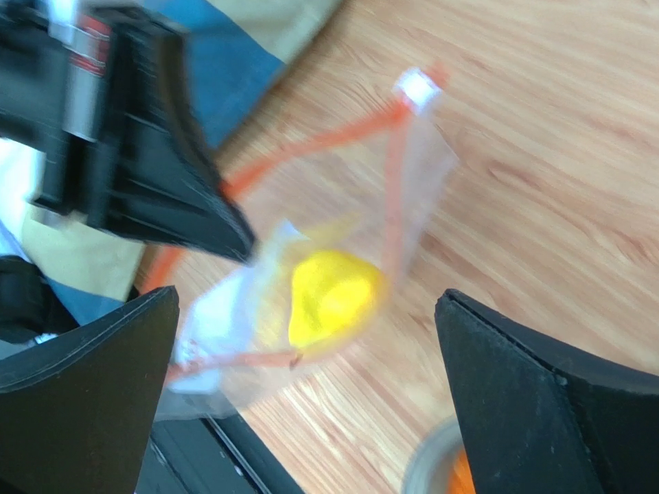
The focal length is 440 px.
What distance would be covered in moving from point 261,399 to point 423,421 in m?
0.167

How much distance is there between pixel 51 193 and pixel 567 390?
20.5 cm

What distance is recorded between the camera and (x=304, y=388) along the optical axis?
0.451 m

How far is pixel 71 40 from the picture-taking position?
16.1 centimetres

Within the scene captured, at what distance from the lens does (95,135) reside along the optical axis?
0.181 m

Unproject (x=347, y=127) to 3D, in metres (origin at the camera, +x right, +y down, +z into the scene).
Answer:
(0.020, -0.133, 0.496)

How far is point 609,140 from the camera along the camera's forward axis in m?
0.402

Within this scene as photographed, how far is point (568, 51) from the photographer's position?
42.9 cm

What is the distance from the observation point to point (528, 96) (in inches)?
17.08

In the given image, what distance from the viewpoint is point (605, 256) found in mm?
384

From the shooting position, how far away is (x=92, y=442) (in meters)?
0.089

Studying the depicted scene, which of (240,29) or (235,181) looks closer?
(240,29)

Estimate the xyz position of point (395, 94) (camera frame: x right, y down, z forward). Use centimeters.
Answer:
(7.1, -16.6, 48.4)

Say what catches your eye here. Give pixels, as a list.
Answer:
- yellow pear (331,297)

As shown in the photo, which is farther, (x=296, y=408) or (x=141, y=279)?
(x=141, y=279)

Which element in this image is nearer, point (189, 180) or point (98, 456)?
point (98, 456)

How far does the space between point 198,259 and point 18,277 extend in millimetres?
195

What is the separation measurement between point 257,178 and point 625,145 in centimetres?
36.8
